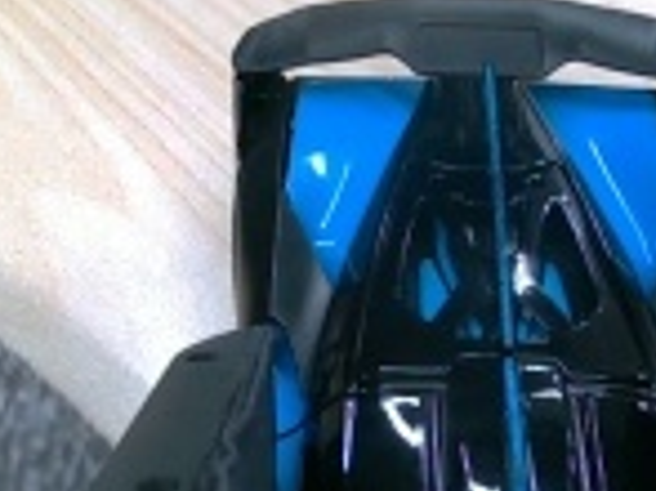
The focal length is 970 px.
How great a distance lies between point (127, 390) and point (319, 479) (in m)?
0.06

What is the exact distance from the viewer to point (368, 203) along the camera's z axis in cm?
10.9

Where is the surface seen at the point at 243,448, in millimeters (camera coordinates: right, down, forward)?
(-7, 17, 79)

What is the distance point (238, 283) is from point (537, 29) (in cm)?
4.9

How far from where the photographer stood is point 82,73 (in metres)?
0.18

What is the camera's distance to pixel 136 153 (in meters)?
0.17

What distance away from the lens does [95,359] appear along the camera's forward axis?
0.14 m

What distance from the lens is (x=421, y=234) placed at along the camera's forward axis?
4.01 inches

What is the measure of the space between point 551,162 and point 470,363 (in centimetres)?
2.9

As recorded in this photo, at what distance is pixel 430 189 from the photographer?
0.11 m

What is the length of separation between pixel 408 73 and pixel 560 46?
1.9 cm

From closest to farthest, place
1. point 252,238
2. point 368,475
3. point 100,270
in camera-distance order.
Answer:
1. point 368,475
2. point 252,238
3. point 100,270

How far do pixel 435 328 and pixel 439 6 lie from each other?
4.9 centimetres

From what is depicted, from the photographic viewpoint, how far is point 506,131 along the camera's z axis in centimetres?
11.1

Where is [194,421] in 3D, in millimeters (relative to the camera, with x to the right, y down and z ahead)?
(-11, 14, 79)

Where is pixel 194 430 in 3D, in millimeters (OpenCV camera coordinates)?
(-11, 15, 77)

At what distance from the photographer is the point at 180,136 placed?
6.70 inches

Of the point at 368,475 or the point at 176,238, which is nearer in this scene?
the point at 368,475

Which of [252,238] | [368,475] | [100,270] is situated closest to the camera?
[368,475]

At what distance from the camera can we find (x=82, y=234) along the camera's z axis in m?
0.16

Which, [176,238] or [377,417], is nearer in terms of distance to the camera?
[377,417]
